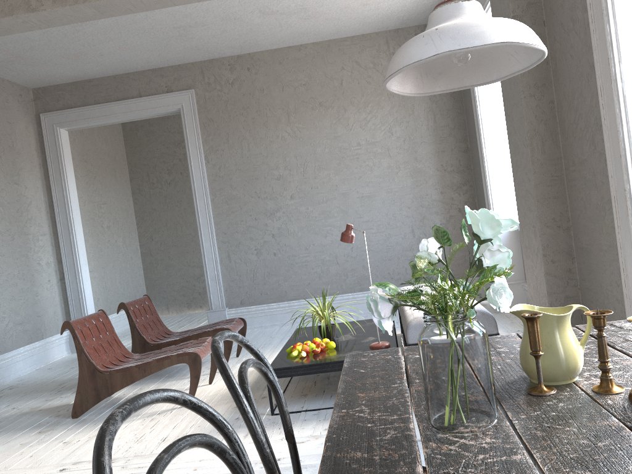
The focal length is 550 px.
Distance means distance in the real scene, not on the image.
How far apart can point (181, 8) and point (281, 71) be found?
1666 mm

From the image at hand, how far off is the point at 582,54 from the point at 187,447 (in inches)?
111

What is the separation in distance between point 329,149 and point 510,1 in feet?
11.1

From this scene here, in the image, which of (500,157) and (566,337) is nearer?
(566,337)

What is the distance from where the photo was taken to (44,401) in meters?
4.58

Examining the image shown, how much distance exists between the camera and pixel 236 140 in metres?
6.57

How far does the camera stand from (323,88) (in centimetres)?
648

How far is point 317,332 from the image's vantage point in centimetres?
441

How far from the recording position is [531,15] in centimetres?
334

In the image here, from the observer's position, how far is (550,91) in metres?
3.35

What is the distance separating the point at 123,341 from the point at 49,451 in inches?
153

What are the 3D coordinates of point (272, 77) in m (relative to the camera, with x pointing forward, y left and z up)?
(6.52, 0.80, 1.90)

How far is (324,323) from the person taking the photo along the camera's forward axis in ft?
13.0

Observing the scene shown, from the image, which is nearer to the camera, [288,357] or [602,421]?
[602,421]

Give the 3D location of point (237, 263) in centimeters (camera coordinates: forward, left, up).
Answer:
(662, 123, -32)

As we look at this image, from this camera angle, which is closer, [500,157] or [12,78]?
[500,157]

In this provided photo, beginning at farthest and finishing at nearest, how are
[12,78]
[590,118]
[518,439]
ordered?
[12,78] > [590,118] > [518,439]

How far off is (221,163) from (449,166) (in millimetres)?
2719

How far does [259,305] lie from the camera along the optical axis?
6613 mm

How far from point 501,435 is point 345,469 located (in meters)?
0.28

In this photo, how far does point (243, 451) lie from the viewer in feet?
3.35

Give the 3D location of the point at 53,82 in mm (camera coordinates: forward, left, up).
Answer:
(6609, 3461, 1869)

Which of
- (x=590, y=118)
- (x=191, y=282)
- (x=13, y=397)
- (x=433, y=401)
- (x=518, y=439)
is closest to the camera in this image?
(x=518, y=439)
